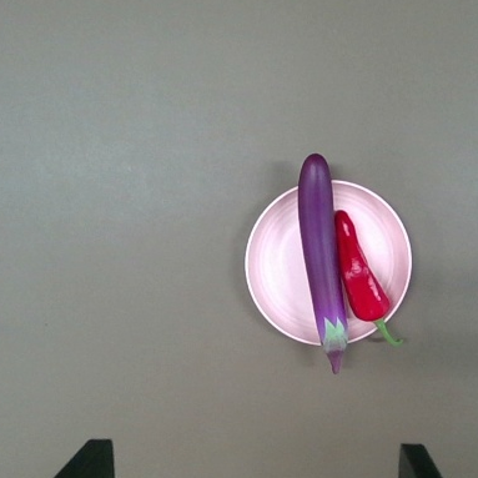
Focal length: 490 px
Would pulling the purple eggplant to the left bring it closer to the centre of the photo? yes
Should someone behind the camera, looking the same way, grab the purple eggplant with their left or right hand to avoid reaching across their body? right
